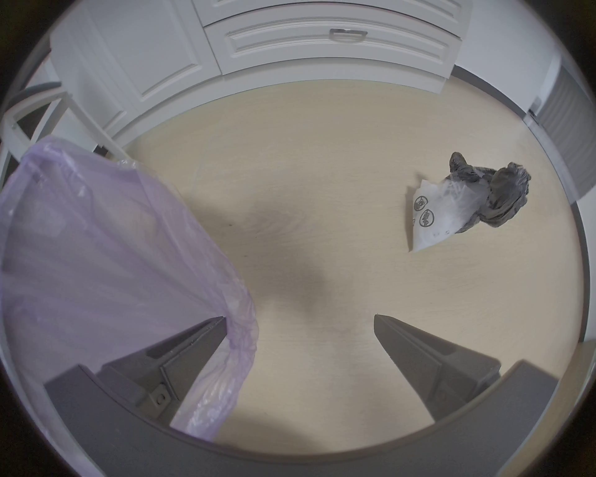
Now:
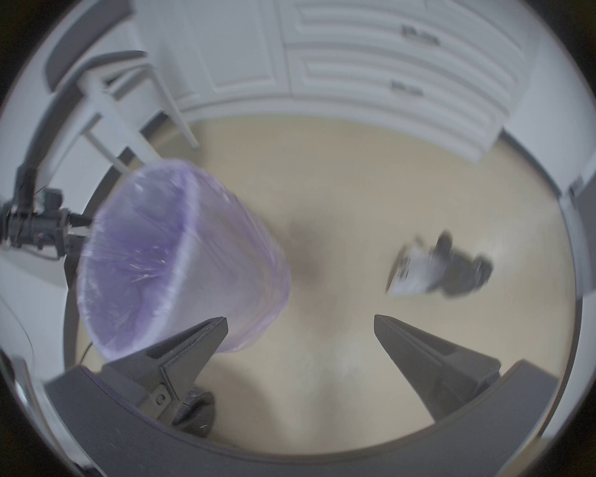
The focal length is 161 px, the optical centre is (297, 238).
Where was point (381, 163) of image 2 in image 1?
[344, 109]
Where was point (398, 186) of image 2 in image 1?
[372, 127]
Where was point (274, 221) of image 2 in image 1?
[234, 209]
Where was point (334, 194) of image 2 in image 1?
[300, 153]
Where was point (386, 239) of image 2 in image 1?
[384, 185]
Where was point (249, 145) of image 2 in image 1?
[187, 140]
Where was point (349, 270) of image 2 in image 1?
[354, 238]
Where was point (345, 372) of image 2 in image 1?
[396, 372]
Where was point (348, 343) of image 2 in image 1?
hidden
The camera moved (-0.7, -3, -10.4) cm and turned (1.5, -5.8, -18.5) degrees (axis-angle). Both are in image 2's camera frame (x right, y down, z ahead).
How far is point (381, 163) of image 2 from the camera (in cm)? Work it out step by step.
In image 1: (344, 109)
Lens distortion: too large to triangulate
Estimated depth ≈ 42.0 cm
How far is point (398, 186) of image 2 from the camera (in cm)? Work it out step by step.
In image 1: (372, 127)
Lens distortion: too large to triangulate
Estimated depth ≈ 38.6 cm
